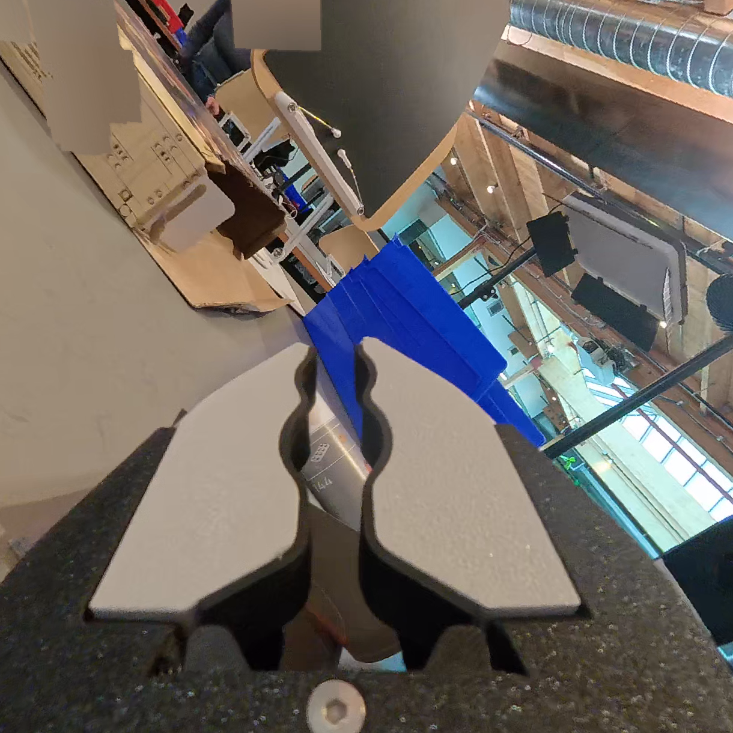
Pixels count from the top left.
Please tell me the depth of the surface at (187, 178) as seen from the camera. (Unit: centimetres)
Around 34cm.

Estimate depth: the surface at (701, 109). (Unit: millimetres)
Around 2768mm.

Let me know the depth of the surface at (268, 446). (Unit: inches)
Around 3in.

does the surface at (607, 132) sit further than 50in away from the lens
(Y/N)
Y.

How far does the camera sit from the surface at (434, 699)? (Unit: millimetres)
Around 50mm.

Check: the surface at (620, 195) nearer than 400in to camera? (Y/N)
Y.

